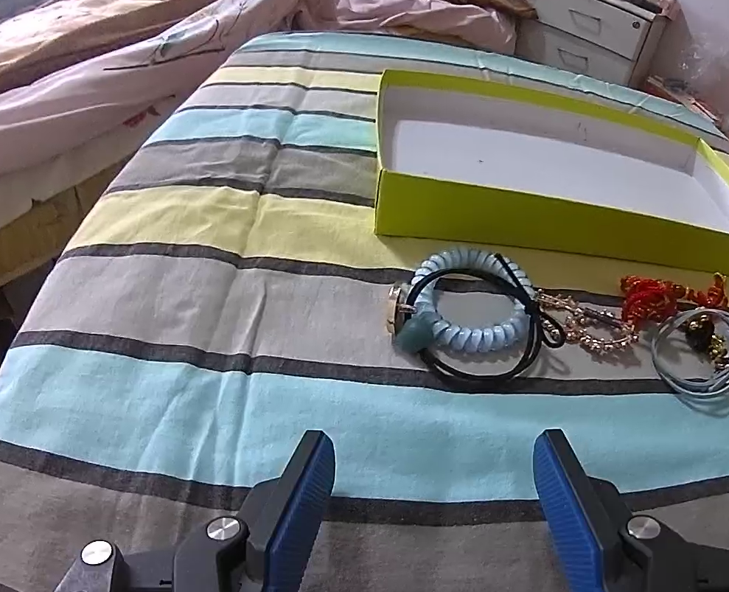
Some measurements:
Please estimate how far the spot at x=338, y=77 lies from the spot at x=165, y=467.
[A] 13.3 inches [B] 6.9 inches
[A] 13.3 inches
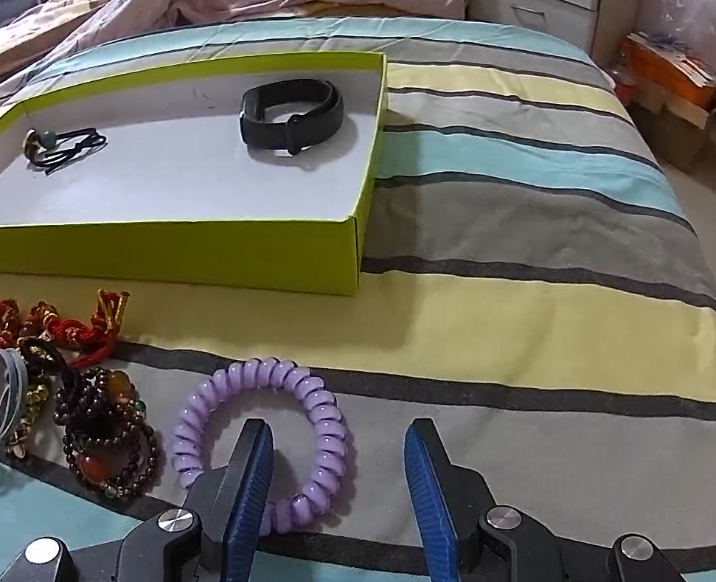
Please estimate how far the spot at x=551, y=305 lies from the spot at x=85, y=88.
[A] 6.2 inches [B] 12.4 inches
[B] 12.4 inches
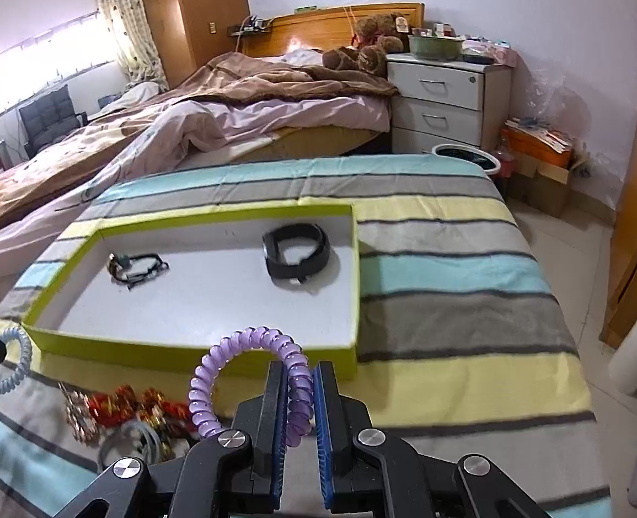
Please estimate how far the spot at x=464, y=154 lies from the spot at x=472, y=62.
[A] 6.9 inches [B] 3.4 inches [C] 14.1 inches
[C] 14.1 inches
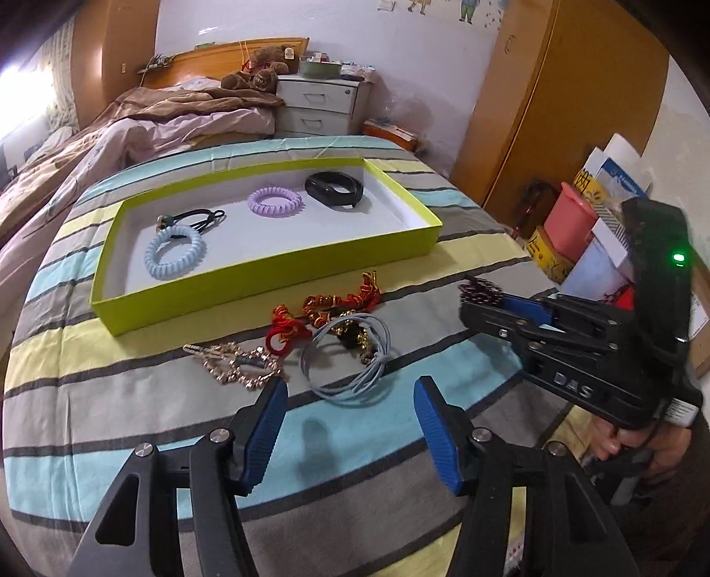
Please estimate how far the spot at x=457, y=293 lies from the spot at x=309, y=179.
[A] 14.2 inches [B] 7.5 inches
[B] 7.5 inches
